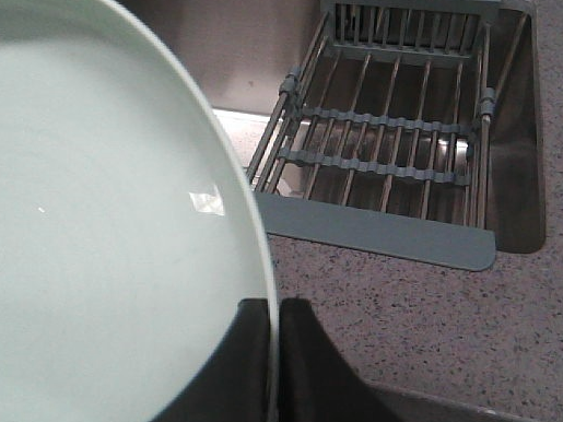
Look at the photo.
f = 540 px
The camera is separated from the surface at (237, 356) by 0.090 metres.
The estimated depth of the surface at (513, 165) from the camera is 0.448 metres.
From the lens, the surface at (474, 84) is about 0.582 metres away.
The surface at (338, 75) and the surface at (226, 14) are 0.167 metres apart.
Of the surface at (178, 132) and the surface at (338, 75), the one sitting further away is the surface at (338, 75).
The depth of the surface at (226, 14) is 0.677 metres.
